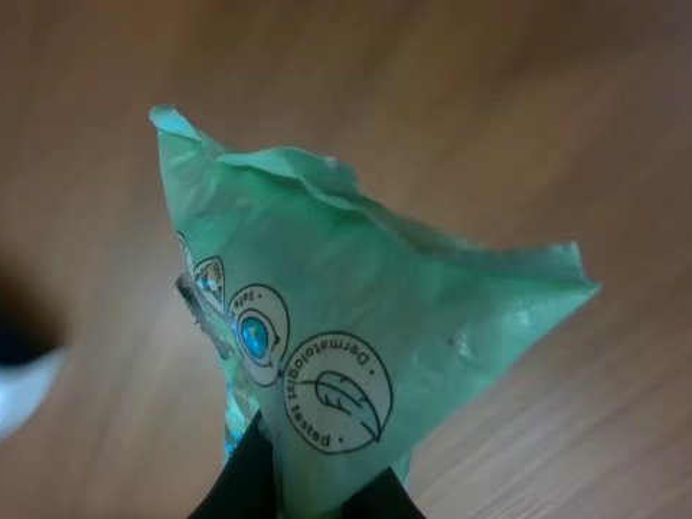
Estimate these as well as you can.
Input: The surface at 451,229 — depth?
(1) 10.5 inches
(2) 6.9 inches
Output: 1
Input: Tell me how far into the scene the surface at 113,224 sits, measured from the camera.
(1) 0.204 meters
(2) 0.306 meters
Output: 2
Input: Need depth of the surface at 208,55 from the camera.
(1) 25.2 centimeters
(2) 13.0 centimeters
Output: 1
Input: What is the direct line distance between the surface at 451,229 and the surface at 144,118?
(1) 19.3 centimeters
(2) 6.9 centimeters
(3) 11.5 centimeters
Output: 1
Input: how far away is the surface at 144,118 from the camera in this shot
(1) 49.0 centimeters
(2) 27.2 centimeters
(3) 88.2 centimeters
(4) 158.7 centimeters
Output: 2
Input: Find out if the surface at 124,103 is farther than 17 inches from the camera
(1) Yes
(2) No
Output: 2
